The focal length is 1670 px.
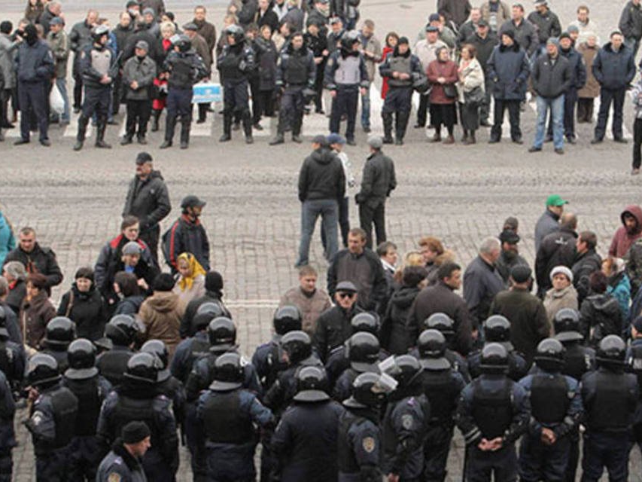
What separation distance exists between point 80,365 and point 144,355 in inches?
27.4

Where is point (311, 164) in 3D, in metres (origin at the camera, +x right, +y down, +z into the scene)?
(-0.12, -0.94, 20.52)

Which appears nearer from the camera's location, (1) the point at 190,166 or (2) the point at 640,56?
(1) the point at 190,166

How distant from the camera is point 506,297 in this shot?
1558 centimetres

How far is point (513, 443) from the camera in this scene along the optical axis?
13.7 m

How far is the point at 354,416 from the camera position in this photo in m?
12.6

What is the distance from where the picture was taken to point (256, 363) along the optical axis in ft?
47.1

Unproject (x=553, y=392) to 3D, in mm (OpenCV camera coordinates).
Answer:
(1899, 1238, 13635)

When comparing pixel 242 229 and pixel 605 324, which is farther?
pixel 242 229

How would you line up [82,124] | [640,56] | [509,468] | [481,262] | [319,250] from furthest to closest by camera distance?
[640,56]
[82,124]
[319,250]
[481,262]
[509,468]

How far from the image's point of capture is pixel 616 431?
45.3 ft

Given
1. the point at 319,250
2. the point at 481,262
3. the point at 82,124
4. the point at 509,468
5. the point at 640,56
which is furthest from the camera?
the point at 640,56

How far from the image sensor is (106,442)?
13388mm

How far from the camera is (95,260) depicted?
20.7m

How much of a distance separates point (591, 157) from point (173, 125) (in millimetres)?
6513

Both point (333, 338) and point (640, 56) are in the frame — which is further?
point (640, 56)

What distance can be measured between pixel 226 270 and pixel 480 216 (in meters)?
4.04

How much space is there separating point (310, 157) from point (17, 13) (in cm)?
1714

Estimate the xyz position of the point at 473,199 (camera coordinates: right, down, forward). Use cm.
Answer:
(216, -58, 2359)

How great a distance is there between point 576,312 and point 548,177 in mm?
10347

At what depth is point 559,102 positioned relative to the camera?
85.9 feet

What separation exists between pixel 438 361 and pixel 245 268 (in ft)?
23.5

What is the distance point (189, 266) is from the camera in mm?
16479
